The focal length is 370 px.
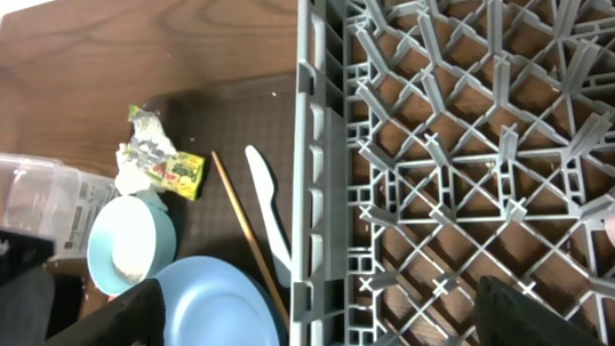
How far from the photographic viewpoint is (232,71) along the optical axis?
0.50 m

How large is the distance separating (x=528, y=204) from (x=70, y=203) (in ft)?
1.69

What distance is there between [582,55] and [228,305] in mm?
400

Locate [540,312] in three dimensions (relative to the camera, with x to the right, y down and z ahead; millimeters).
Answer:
(50, 30, 76)

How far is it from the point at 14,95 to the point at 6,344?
467mm

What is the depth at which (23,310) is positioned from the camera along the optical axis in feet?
1.92

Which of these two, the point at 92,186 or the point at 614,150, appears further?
the point at 92,186

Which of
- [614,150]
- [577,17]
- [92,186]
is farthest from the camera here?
[92,186]

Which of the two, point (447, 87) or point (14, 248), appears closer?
point (14, 248)

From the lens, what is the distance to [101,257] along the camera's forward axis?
1.593 feet

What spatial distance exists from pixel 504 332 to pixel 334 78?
33.8 centimetres

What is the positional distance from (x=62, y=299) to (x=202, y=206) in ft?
0.84

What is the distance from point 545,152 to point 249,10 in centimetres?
40.3

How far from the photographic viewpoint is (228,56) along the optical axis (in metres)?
0.51

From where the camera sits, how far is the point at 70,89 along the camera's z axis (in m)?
0.67

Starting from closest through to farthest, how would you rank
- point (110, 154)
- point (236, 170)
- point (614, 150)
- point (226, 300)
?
point (614, 150) < point (226, 300) < point (236, 170) < point (110, 154)

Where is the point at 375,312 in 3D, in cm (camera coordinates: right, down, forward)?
(6.3, 12.8, 33.8)

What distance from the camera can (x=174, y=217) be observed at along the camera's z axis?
489mm

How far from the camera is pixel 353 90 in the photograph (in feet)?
1.33

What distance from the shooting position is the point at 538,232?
29.6cm

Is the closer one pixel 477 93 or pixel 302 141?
pixel 302 141

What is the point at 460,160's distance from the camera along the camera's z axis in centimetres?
33.3

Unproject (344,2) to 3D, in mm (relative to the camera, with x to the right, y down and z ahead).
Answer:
(42, -192, 415)
